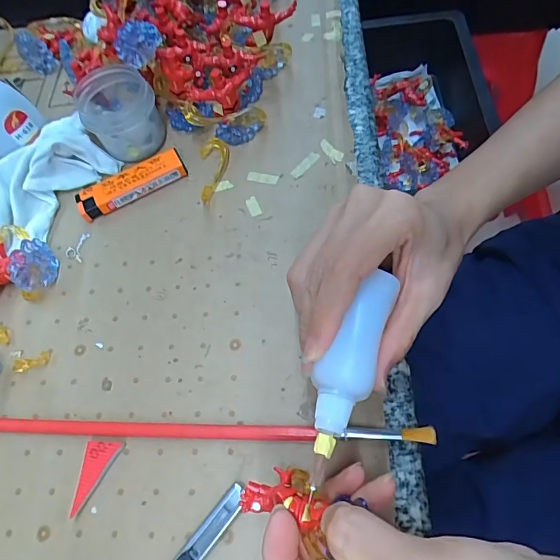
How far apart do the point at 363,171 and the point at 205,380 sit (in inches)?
7.23

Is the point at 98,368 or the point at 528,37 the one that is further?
the point at 528,37

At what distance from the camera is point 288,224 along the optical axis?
0.296 m

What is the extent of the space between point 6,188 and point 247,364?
22.7cm

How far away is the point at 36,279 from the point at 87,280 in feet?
0.102

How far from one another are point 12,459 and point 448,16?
0.715 metres

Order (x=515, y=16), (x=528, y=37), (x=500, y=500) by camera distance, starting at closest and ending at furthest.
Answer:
(x=500, y=500) → (x=515, y=16) → (x=528, y=37)

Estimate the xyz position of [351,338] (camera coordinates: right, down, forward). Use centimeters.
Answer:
(3.2, 2.6, 19.7)

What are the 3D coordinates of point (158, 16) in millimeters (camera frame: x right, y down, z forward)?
(-95, -207, 344)

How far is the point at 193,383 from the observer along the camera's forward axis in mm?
257

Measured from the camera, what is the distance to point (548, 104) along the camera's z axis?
12.17 inches

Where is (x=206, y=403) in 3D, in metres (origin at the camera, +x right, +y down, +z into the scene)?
(-0.042, 0.071, 0.251)

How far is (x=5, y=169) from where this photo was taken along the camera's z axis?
332mm

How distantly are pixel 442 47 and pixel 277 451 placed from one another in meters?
0.676

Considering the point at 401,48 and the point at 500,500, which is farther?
the point at 401,48

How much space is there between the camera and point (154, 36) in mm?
317

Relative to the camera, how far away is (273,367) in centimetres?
25.5

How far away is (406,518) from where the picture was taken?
22.3 cm

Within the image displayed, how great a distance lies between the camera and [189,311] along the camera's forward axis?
27.6cm

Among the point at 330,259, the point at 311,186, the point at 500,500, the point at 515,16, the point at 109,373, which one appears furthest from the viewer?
the point at 515,16

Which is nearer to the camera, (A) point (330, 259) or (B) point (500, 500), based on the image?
(A) point (330, 259)

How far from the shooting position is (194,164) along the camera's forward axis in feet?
1.085

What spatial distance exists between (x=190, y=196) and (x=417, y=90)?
46.7 cm
